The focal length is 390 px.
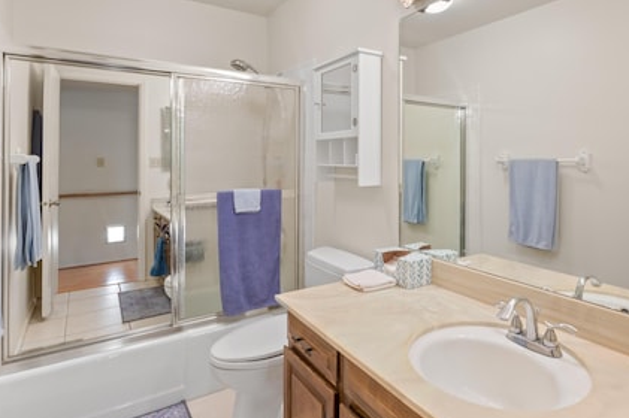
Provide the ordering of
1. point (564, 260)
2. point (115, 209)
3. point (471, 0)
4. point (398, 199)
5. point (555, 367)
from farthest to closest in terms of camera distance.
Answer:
1. point (115, 209)
2. point (398, 199)
3. point (471, 0)
4. point (564, 260)
5. point (555, 367)

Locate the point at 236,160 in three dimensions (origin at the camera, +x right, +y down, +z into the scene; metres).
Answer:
(-0.48, -0.33, 2.59)

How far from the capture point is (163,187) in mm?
3258

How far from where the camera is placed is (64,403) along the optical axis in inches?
84.7

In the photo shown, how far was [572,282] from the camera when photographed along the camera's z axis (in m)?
1.17

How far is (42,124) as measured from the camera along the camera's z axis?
2.63 metres

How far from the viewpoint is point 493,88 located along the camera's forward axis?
4.49 ft

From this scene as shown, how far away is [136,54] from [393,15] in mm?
1973

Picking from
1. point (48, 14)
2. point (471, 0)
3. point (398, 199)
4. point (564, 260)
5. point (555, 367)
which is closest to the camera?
point (555, 367)

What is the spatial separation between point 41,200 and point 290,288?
5.21ft

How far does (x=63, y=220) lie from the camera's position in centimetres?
421

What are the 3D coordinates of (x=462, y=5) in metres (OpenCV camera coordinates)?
(0.61, -0.84, 1.47)

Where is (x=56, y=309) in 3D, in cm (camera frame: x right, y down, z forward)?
(-174, 67, 301)

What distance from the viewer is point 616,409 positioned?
2.56 feet

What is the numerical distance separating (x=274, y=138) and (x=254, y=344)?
1.33 m

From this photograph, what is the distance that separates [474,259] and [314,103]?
151cm

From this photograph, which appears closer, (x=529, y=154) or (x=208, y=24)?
(x=529, y=154)

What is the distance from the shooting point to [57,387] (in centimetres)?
214

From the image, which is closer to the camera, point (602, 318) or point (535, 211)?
point (602, 318)

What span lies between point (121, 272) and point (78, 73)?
6.57 ft

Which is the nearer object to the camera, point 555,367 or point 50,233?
point 555,367

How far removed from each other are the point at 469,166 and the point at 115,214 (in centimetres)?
390

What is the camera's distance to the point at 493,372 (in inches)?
44.3
